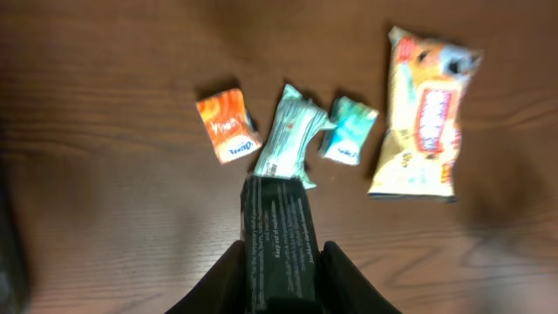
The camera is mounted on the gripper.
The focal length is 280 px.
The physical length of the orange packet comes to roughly sixty-nine millimetres.
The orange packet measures forty-five millimetres across.
